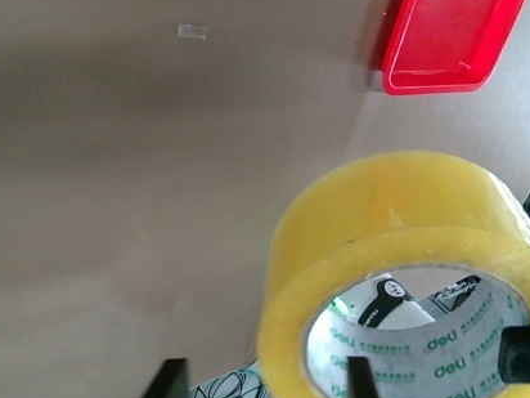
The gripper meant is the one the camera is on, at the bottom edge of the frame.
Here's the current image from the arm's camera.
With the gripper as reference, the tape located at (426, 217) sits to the right.
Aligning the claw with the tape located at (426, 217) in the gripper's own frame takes 6.5 cm to the right and 4.7 cm up.
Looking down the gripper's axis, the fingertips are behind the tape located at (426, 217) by 5.7 cm.
